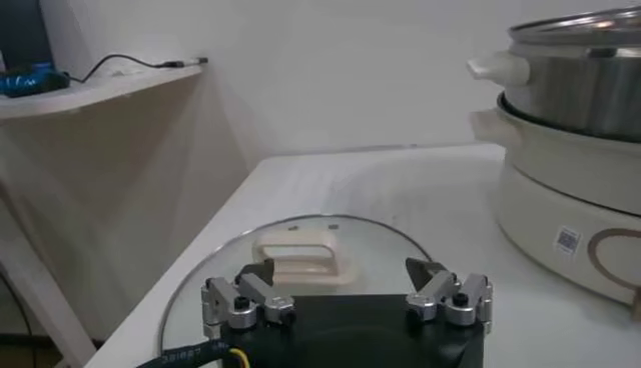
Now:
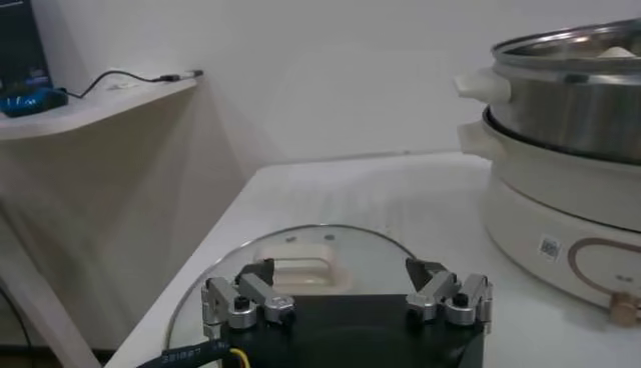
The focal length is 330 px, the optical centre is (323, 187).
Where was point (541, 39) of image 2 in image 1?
[561, 23]
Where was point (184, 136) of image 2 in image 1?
[188, 125]
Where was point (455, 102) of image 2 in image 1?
[465, 94]
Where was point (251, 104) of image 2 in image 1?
[256, 93]
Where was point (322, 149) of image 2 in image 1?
[327, 141]
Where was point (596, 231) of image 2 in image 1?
[619, 221]
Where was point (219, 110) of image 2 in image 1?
[224, 99]
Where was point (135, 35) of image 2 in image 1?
[140, 20]
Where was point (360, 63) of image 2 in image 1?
[368, 52]
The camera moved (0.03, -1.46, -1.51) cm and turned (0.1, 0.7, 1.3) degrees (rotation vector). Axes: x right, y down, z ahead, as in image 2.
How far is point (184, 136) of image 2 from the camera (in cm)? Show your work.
Match in image 1: (188, 125)
Lens distortion: small
Corrected for the turn = (188, 125) rotated by (-0.1, -0.7, -1.3) degrees = (182, 128)
Disparity in y = 128 − 136 = -8 px, too small to triangulate
Estimated depth ≈ 74.5 cm
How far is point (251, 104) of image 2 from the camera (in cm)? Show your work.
Match in image 1: (256, 93)
Lens distortion: small
Corrected for the turn = (256, 93) rotated by (-0.1, -0.7, -1.3) degrees = (250, 95)
Disparity in y = 95 − 104 = -9 px, too small to triangulate
Estimated depth ≈ 69.7 cm
